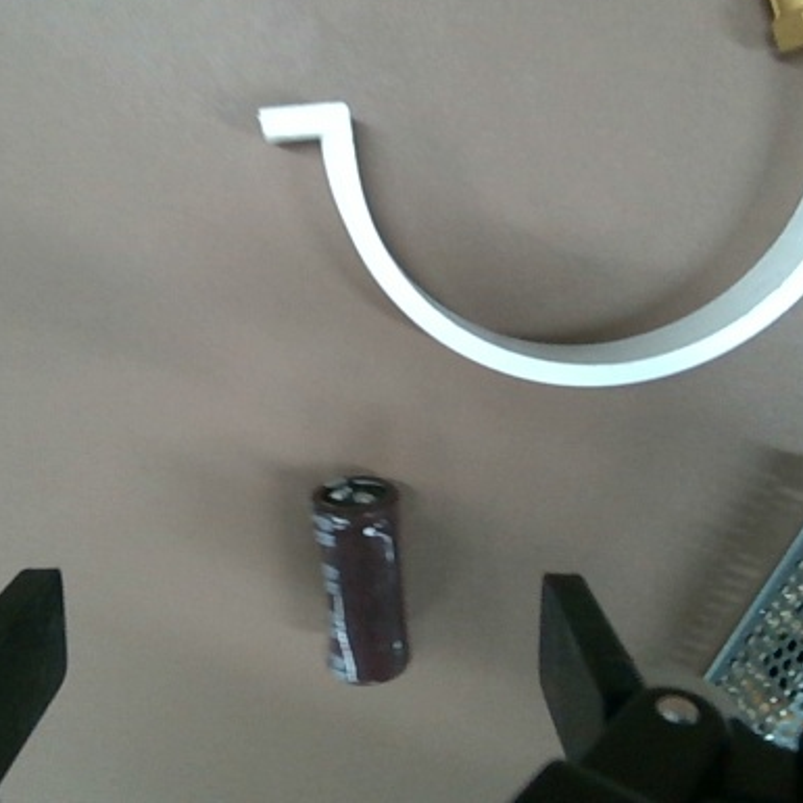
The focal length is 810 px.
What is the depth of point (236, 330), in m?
0.271
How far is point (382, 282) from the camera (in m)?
0.243
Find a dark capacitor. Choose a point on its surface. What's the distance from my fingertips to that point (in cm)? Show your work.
Where the fingertips would meet: pixel (302, 617), depth: about 16.4 cm
Dark capacitor: pixel (366, 576), depth: about 25.8 cm
Forward = object depth - fingertip depth = 25.8 - 16.4 = 9.4 cm
Right of the fingertips: about 1.4 cm
Down from the fingertips: about 2.3 cm
Distance = sqrt(forward^2 + right^2 + down^2) = sqrt(9.4^2 + 1.4^2 + 2.3^2) = 9.8 cm
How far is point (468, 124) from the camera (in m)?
0.255
